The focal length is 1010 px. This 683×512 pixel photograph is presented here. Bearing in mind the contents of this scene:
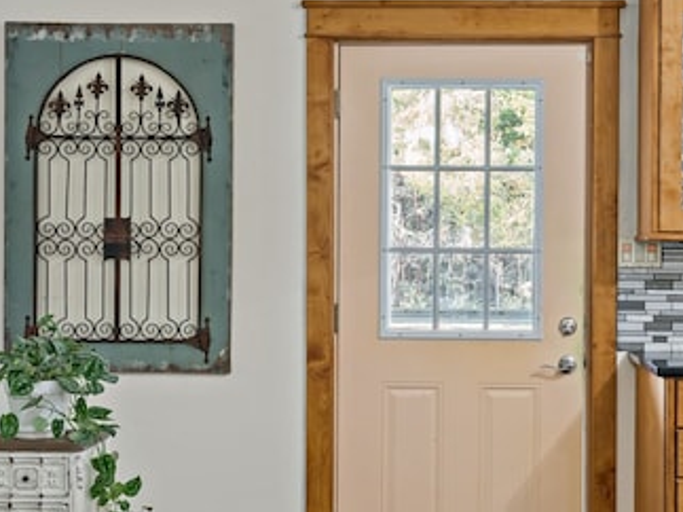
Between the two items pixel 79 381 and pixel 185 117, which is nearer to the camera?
pixel 79 381

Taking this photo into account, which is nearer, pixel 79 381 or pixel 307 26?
pixel 79 381

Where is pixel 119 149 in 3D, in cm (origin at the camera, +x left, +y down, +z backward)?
(77, -37, -366)

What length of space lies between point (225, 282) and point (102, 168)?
584 mm

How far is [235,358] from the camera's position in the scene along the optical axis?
363 centimetres

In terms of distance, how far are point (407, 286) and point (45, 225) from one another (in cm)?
128

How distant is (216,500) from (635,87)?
6.75 feet

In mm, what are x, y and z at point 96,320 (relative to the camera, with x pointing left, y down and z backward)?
(851, 227, -3676)

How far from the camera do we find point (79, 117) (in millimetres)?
3688

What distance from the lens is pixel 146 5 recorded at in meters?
3.67

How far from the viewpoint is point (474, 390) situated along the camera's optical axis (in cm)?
352

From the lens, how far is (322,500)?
11.7ft

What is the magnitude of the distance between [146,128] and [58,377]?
1.27 metres

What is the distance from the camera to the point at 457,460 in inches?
139

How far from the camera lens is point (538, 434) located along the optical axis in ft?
11.5

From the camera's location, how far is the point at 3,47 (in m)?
3.73

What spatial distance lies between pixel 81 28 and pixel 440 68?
1.26 metres

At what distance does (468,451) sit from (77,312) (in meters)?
1.46

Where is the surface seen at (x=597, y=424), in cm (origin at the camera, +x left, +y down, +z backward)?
(-89, 58, -344)

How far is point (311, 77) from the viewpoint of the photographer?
11.7 feet
